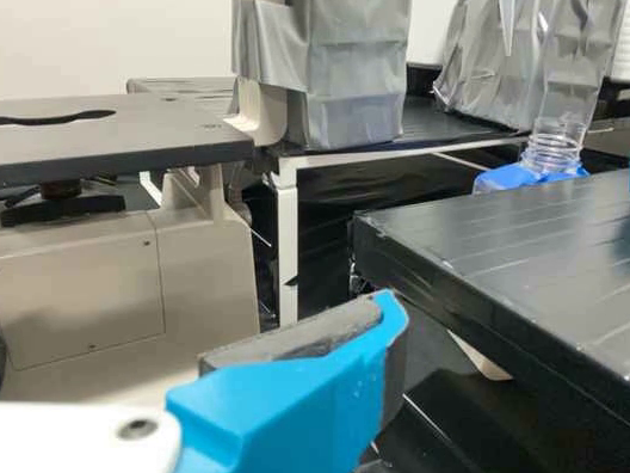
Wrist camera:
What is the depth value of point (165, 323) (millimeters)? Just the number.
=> 336
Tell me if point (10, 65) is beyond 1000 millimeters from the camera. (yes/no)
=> no
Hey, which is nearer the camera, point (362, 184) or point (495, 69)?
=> point (495, 69)
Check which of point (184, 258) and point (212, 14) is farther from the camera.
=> point (212, 14)
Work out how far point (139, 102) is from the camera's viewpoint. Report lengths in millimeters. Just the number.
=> 382
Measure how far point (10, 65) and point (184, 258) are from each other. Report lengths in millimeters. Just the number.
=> 622
